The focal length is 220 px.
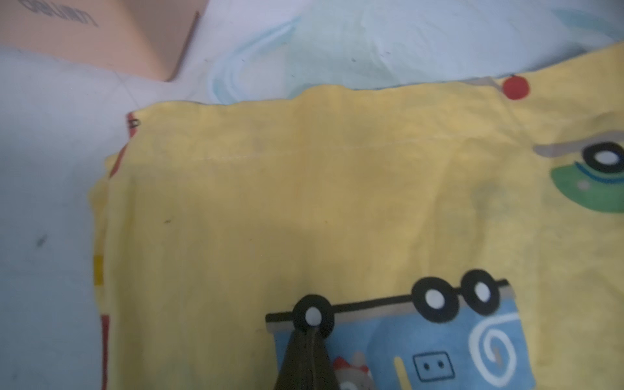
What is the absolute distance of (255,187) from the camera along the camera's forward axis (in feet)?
0.356

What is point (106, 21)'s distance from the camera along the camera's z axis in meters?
0.088

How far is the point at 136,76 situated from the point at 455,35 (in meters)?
0.194

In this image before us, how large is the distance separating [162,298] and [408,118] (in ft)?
0.490

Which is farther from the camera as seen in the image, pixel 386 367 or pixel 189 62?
pixel 189 62

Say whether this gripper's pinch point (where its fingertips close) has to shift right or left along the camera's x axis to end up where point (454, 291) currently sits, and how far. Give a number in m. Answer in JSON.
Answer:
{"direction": "right", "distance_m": 0.069}

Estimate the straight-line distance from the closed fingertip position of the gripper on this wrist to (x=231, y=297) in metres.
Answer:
0.036

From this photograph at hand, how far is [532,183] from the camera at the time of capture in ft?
0.378

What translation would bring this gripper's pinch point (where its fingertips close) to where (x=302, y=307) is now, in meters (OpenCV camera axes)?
(-0.002, -0.009, 0.002)

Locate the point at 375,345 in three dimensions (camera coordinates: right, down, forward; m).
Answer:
(0.030, 0.055, 0.093)

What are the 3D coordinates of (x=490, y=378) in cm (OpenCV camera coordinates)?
(7.8, 6.7, 9.2)

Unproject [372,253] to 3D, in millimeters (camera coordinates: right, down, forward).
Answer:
(32, 21, 104)

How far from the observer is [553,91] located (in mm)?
127

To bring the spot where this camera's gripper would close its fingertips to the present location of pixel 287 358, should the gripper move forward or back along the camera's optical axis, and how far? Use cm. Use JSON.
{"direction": "back", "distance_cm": 2.1}

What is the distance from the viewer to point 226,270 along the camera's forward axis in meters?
0.101

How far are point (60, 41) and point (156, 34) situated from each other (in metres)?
0.051

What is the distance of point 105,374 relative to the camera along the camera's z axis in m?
0.088

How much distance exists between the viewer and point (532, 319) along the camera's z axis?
10.0 centimetres

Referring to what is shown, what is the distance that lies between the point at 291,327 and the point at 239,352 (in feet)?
0.080

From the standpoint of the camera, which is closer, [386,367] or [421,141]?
[386,367]

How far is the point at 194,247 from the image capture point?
0.335ft

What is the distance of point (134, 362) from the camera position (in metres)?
0.090

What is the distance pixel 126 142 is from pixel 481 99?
19.5 cm

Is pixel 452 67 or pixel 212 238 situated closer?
pixel 212 238
